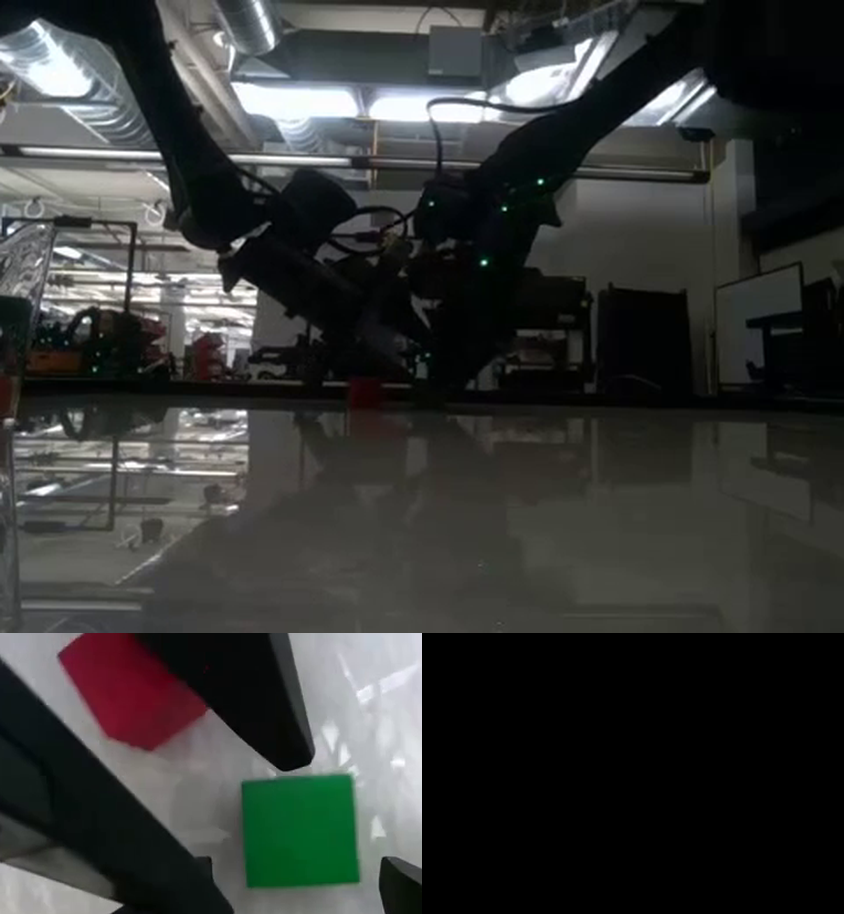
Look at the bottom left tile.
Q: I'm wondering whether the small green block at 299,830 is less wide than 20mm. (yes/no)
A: No
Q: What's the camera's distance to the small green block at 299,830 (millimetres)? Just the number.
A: 110
